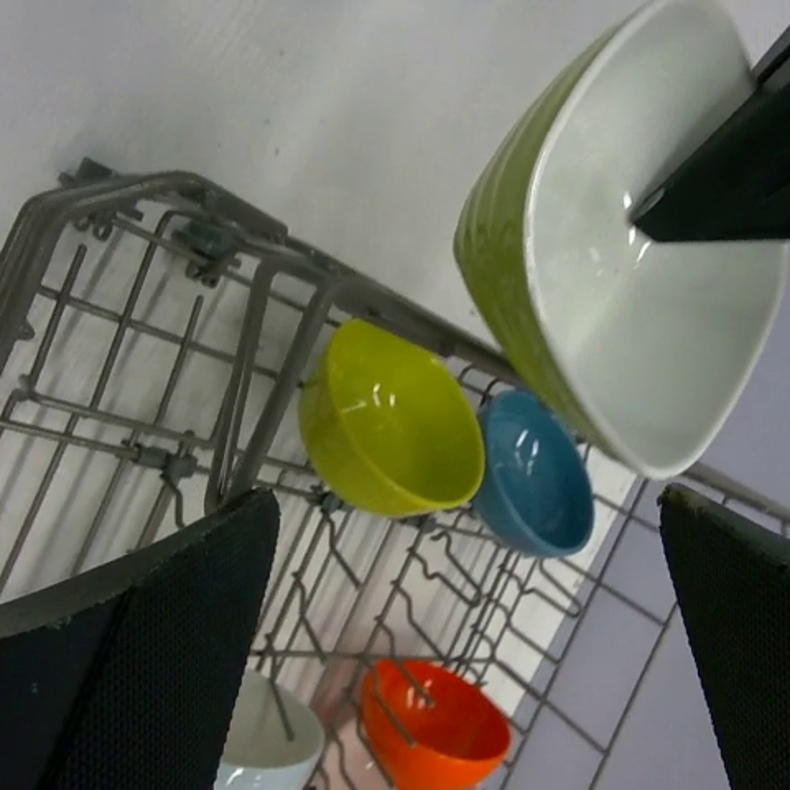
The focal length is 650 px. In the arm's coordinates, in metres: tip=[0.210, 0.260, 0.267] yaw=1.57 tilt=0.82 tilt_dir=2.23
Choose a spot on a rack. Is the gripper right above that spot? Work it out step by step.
Rack: pixel (152, 320)
Going straight down, the gripper lands at: (150, 288)
Error right in the image: about -0.003 m
Error up in the image: about -0.016 m
Image right, in the arm's axes = (cos(yaw), sin(yaw)) = (cos(1.57), sin(1.57)) = (0.001, 1.000)
Image up, in the arm's axes = (-sin(yaw), cos(yaw)) = (-1.000, 0.001)
Move = error right * image right + error up * image up = -0.003 * (0.001, 1.000) + (-0.016) * (-1.000, 0.001) = (0.016, -0.003) m
Goal = tip + move = (0.210, 0.260) + (0.016, -0.003) = (0.226, 0.257) m
Length of the move = sqrt(0.016^2 + (-0.003)^2) = 0.016 m
Lined up (within 0.02 m)? 0.016 < 0.02, so yes
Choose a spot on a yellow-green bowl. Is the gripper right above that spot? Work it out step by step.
Yellow-green bowl: pixel (389, 428)
Going straight down, the gripper lands at: (150, 288)
Error right in the image: about 0.097 m
Error up in the image: about -0.086 m
Image right, in the arm's axes = (cos(yaw), sin(yaw)) = (cos(1.57), sin(1.57)) = (0.001, 1.000)
Image up, in the arm's axes = (-sin(yaw), cos(yaw)) = (-1.000, 0.001)
Move = error right * image right + error up * image up = 0.097 * (0.001, 1.000) + (-0.086) * (-1.000, 0.001) = (0.086, 0.097) m
Goal = tip + move = (0.210, 0.260) + (0.086, 0.097) = (0.296, 0.357) m
Length of the move = sqrt(0.086^2 + 0.097^2) = 0.130 m
Lined up (within 0.02 m)? 0.130 >= 0.02, so no
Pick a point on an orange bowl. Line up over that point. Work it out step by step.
Orange bowl: pixel (463, 733)
Going straight down, the gripper lands at: (150, 288)
Error right in the image: about 0.125 m
Error up in the image: about -0.329 m
Image right, in the arm's axes = (cos(yaw), sin(yaw)) = (cos(1.57), sin(1.57)) = (0.001, 1.000)
Image up, in the arm's axes = (-sin(yaw), cos(yaw)) = (-1.000, 0.001)
Move = error right * image right + error up * image up = 0.125 * (0.001, 1.000) + (-0.329) * (-1.000, 0.001) = (0.329, 0.125) m
Goal = tip + move = (0.210, 0.260) + (0.329, 0.125) = (0.539, 0.385) m
Length of the move = sqrt(0.329^2 + 0.125^2) = 0.352 m
Lined up before the move (within 0.02 m)? 0.352 >= 0.02, so no
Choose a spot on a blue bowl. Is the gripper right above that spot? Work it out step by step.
Blue bowl: pixel (532, 501)
Going straight down, the gripper lands at: (150, 288)
Error right in the image: about 0.196 m
Error up in the image: about -0.165 m
Image right, in the arm's axes = (cos(yaw), sin(yaw)) = (cos(1.57), sin(1.57)) = (0.001, 1.000)
Image up, in the arm's axes = (-sin(yaw), cos(yaw)) = (-1.000, 0.001)
Move = error right * image right + error up * image up = 0.196 * (0.001, 1.000) + (-0.165) * (-1.000, 0.001) = (0.165, 0.196) m
Goal = tip + move = (0.210, 0.260) + (0.165, 0.196) = (0.375, 0.456) m
Length of the move = sqrt(0.165^2 + 0.196^2) = 0.256 m
Lined up (within 0.02 m)? 0.256 >= 0.02, so no
